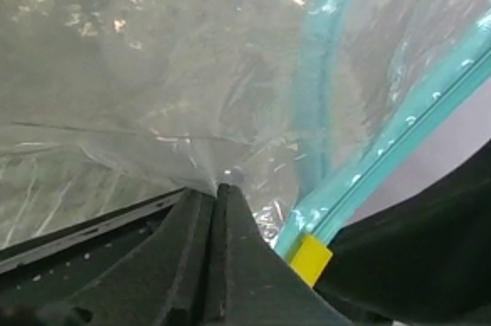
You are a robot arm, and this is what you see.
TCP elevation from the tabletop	0.126 m
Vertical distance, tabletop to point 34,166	0.000 m
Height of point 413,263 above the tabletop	0.167 m
